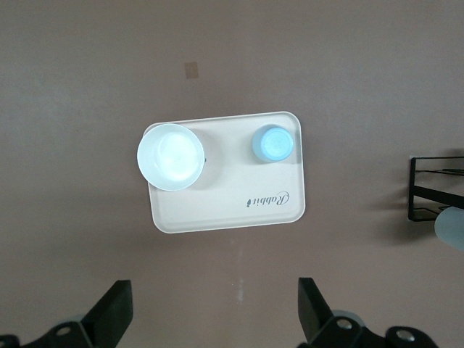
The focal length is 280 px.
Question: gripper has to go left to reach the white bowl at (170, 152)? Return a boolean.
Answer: true

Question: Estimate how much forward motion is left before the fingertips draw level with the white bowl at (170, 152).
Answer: 0.380 m

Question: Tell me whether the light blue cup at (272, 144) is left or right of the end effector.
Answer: right

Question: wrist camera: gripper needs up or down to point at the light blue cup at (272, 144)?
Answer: up

